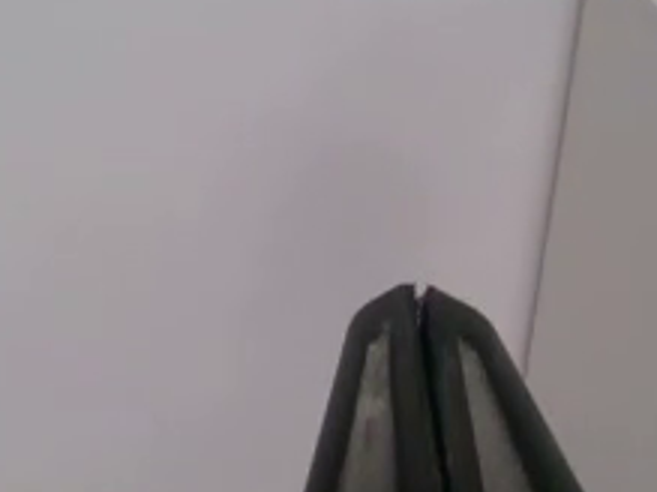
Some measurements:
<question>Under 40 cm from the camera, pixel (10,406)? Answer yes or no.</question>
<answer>no</answer>
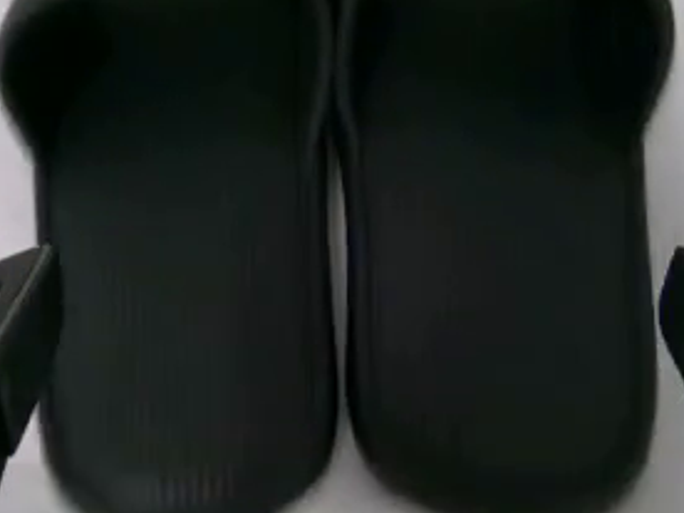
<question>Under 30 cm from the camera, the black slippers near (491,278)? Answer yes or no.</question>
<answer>yes</answer>
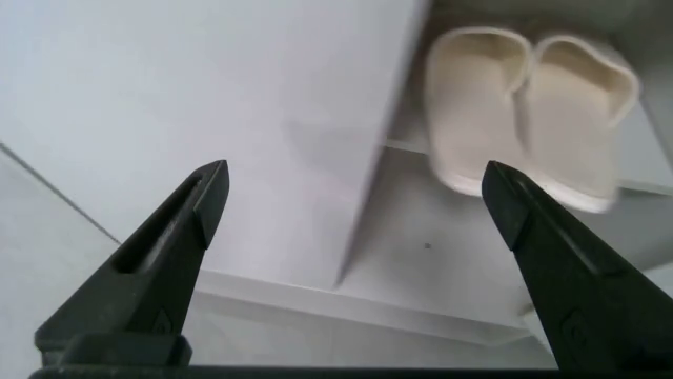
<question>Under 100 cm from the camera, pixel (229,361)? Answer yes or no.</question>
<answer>yes</answer>
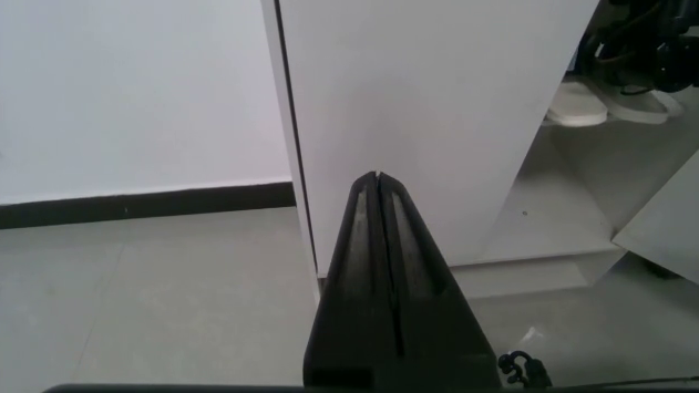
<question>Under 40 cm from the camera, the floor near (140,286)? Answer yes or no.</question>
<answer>no</answer>
